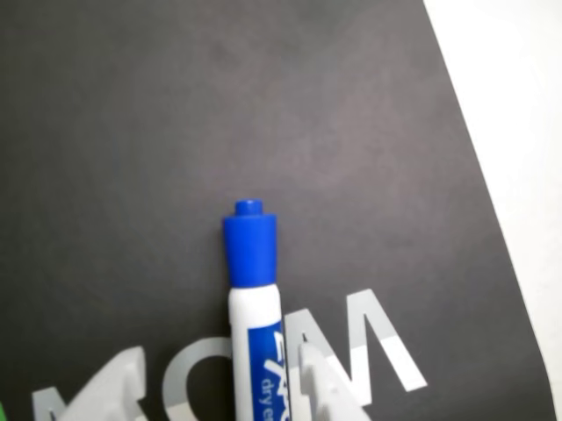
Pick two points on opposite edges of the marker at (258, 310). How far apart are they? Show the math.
Physical size ~ 1.6 cm
Edge pixels: (229, 312), (280, 309)
Size in pixels = sqrt((280 - 229)**2 + (312 - 309)**2) = 51 px
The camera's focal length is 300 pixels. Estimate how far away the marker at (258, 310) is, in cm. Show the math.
Distance = focal length * physical size / size in pixels = 300 * 1.6 / 51 = 9.4 cm
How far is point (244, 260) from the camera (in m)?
0.094
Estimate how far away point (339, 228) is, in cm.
11.2
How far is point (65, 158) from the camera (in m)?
0.109
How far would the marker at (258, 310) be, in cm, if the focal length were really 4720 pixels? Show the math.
Distance = focal length * physical size / size in pixels = 4720 * 1.6 / 51 = 148.1 cm
